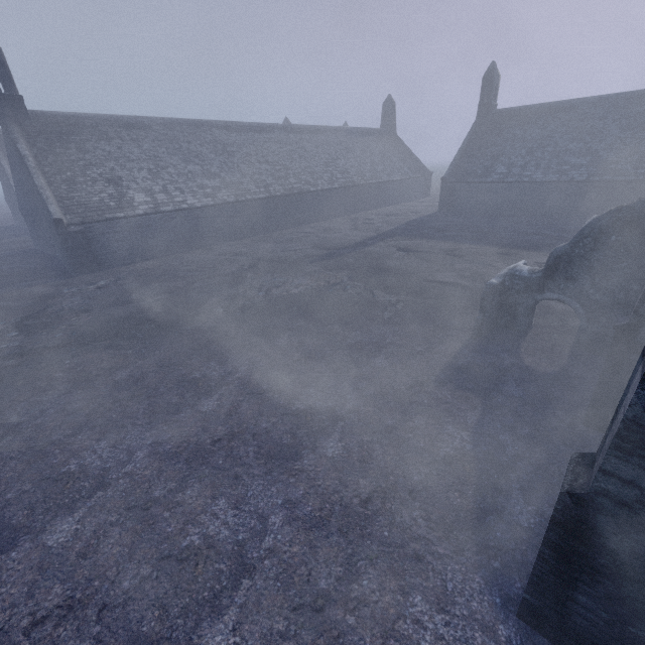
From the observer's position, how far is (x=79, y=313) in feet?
44.8

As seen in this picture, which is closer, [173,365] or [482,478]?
[482,478]

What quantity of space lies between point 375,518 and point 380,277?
39.5 feet

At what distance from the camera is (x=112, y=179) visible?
20875 millimetres

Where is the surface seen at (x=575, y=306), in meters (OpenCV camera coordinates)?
(7.04, -0.43, 8.95)

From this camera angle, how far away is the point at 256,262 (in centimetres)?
1952

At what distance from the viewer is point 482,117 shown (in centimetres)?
3322

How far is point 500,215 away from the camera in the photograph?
97.9ft

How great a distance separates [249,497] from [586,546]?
467 cm

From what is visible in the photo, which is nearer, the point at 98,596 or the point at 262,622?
the point at 262,622

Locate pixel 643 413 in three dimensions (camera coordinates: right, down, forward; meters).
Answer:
(2.35, 0.67, 2.36)

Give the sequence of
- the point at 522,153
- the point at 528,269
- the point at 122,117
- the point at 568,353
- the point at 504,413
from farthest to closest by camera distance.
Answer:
the point at 522,153 → the point at 122,117 → the point at 528,269 → the point at 568,353 → the point at 504,413

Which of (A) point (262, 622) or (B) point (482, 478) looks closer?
(A) point (262, 622)

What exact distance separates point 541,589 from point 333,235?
24195 millimetres

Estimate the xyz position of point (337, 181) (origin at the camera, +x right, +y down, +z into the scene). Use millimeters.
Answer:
(1514, -14563, 33406)

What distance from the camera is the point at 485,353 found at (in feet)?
30.6

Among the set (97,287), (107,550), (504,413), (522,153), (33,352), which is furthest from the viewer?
(522,153)

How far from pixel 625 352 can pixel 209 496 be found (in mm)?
7855

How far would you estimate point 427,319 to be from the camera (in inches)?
450

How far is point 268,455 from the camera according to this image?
645 cm

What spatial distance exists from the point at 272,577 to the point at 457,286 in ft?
41.9

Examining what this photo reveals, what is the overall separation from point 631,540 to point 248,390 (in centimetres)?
721

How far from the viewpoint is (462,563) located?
4.55 m
